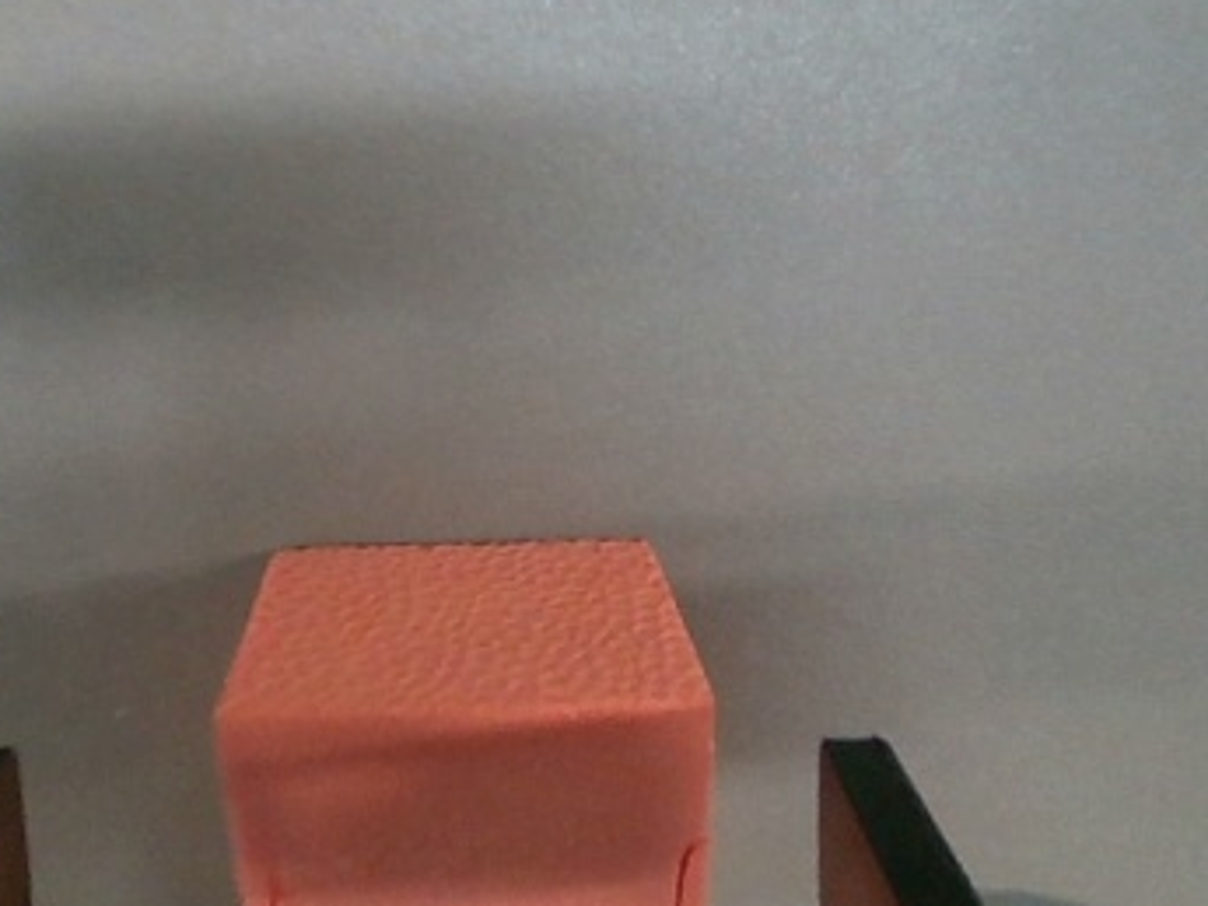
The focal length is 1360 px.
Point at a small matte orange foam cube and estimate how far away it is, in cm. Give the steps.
Pixel: (463, 725)
Edge pixels: (237, 837), (706, 833)
Size in the image = √((706 − 237)² + (837 − 833)²) = 469 px
Real size ≈ 5.4 cm
Distance from the camera = focal length × real size / size in the image = 1360 × 5.4 / 469 = 15.7 cm
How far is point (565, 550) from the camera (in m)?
0.195
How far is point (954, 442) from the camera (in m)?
0.205
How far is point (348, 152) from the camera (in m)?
0.196
